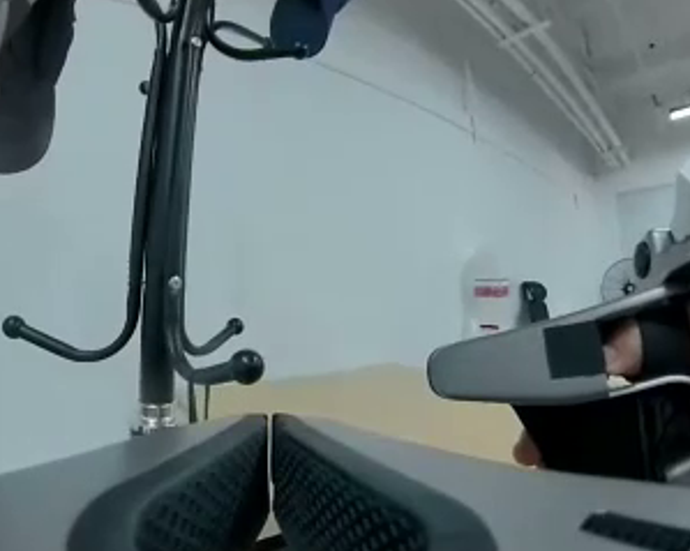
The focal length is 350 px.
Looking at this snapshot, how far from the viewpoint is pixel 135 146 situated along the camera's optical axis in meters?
0.97

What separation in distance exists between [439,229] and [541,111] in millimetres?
2916

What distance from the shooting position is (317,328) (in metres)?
1.48

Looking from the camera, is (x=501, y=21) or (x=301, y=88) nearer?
(x=301, y=88)

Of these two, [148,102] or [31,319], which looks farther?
[31,319]

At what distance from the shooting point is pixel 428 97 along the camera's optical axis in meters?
2.18

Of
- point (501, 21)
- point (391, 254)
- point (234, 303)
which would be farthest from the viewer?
point (501, 21)

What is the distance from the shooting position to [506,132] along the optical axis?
3.00 meters

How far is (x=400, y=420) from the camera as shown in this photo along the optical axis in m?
0.94

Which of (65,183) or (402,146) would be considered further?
(402,146)

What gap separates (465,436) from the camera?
82.3 cm

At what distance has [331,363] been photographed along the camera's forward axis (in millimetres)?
1530

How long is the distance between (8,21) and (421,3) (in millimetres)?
2933

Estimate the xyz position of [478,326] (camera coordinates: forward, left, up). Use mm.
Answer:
(2241, -858, -327)

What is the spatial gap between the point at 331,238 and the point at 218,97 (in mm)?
770

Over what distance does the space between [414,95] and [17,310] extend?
230.7 centimetres

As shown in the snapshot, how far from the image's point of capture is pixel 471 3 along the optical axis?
193.9 centimetres

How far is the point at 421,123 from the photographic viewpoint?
6.881 feet

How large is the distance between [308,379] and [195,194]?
0.83 m

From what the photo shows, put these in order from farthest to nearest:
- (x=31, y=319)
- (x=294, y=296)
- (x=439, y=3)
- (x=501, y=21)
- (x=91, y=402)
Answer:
(x=439, y=3)
(x=501, y=21)
(x=294, y=296)
(x=91, y=402)
(x=31, y=319)

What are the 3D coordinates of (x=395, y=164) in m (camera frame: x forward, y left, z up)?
(1.900, -0.293, 0.608)

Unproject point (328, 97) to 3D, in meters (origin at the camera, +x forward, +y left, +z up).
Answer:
(1.593, 0.055, 0.871)

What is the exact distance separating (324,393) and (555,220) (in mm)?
3606
